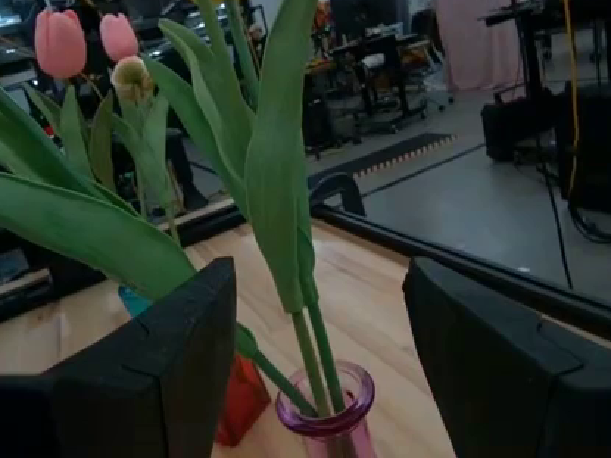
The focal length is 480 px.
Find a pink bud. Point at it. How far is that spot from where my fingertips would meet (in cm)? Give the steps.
Where the fingertips would meet: pixel (327, 276), depth ≈ 10.9 cm
Pink bud: pixel (59, 40), depth ≈ 33.4 cm
Ahead = object depth - fingertip depth = 33.4 - 10.9 = 22.5 cm
Right of the fingertips ≈ -16.6 cm
Down from the fingertips ≈ -12.7 cm
Distance = √(ahead² + right² + down²) = √(22.5² + (-16.6)² + (-12.7)²) = 30.7 cm
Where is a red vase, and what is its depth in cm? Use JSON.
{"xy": [245, 396], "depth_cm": 35.5}
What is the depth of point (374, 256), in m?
0.571
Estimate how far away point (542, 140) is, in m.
2.993
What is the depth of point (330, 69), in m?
4.984
